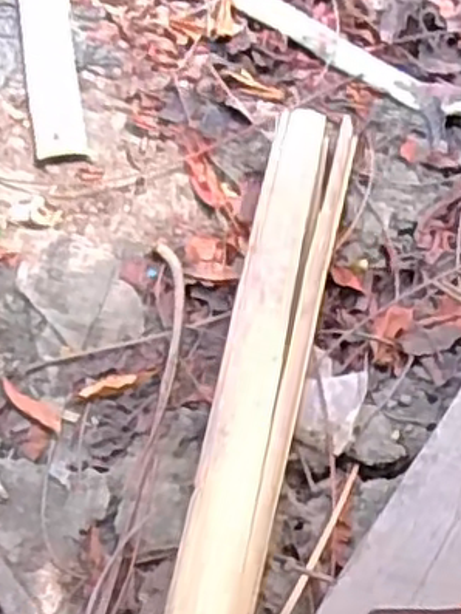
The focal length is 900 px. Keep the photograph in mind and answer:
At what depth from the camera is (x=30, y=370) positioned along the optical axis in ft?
2.534

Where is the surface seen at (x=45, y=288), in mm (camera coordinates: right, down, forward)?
(-155, -14, 792)

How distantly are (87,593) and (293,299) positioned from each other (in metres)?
0.262

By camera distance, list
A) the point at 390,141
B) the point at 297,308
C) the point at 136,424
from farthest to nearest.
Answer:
the point at 390,141 > the point at 136,424 > the point at 297,308

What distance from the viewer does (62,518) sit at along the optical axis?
2.274ft

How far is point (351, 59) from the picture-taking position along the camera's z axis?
2.940 ft

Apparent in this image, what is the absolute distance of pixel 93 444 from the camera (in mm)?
726

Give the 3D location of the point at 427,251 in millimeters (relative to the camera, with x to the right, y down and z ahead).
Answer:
(172, -48, 776)

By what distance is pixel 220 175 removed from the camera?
843 millimetres

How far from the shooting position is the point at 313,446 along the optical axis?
0.689m

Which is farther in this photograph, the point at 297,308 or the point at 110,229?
the point at 110,229

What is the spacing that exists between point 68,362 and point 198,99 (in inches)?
11.50

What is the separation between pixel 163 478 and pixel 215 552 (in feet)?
0.498

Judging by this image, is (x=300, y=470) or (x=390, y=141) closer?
(x=300, y=470)

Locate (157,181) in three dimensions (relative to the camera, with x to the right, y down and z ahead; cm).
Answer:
(-6.5, -11.3, 85.4)

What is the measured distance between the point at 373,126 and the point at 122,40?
0.893 feet

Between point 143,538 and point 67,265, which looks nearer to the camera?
point 143,538

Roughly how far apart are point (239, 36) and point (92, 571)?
0.547 meters

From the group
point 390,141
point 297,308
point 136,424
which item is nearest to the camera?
point 297,308

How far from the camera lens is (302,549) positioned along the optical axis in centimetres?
64.9

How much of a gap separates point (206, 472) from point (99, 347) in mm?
229

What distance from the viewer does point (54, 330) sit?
780 mm

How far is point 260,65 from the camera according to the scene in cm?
90.8
